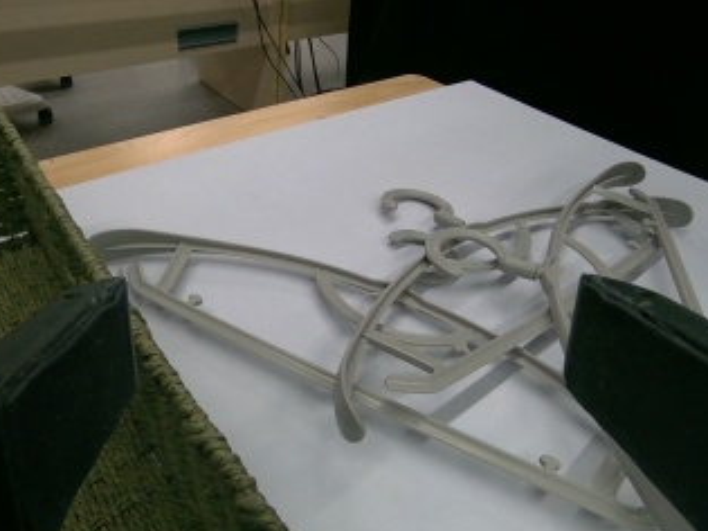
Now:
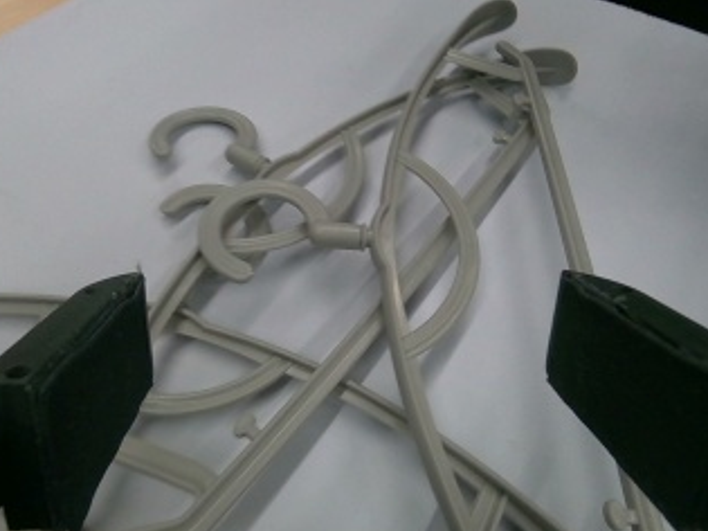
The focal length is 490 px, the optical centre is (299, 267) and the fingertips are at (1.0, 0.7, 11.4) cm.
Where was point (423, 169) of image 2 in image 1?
[579, 246]
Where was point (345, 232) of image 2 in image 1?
[525, 265]
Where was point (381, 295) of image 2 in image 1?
[549, 305]
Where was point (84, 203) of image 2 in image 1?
[335, 226]
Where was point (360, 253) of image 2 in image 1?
[531, 283]
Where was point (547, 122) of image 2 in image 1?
[670, 239]
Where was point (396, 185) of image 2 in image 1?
[560, 250]
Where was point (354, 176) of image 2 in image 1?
[523, 246]
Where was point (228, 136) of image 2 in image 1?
[431, 210]
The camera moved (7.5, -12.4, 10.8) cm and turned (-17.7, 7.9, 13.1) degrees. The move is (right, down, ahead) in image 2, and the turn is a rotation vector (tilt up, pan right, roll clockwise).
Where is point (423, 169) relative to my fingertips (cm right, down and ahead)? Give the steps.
Same point in image 1: (579, 246)
Lens distortion: small
Corrected for the turn = (579, 246) rotated by (17.7, -7.9, -13.1) degrees = (485, 37)
Shift in y = 37 - 169 = -132 px
Pixels from centre = 37 - 267 = -230 px
Depth = (focal length · move down - pixels from centre · move ahead) / shift = (490 · (-12.4) - (-230) · 10.8) / (-132) = (-6076 - (-2484)) / (-132) = -3592 / (-132) = 27.2 cm
Right of the camera = (x - centre x) · depth / focal length = (423 - 299) · 27.2 / 490 = 6.9 cm
Down from the camera = (y - centre y) · depth / focal length = (169 - 267) · 27.2 / 490 = -5.4 cm
Offset = (right, down, depth) - fingertips = (6.9, -5.4, 27.2) - (1.0, 0.7, 11.4) = (5.9, -6.1, 15.8) cm
Would the fingertips close on that exact spot? no
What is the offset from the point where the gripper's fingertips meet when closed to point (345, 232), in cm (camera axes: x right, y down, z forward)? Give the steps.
Same point in image 1: (525, 265)
Lens distortion: small
Corrected for the turn = (525, 265) rotated by (17.7, -7.9, -13.1) degrees = (436, 68)
Shift in y = 68 - 232 = -164 px
Pixels from centre = 68 - 267 = -199 px
Depth = (focal length · move down - pixels from centre · move ahead) / shift = (490 · (-12.4) - (-199) · 10.8) / (-164) = (-6076 - (-2149.2)) / (-164) = -3926.8 / (-164) = 23.9 cm
Right of the camera = (x - centre x) · depth / focal length = (345 - 299) · 23.9 / 490 = 2.2 cm
Down from the camera = (y - centre y) · depth / focal length = (232 - 267) · 23.9 / 490 = -1.7 cm
Offset = (right, down, depth) - fingertips = (2.2, -1.7, 23.9) - (1.0, 0.7, 11.4) = (1.2, -2.4, 12.5) cm
Would the fingertips close on that exact spot? no
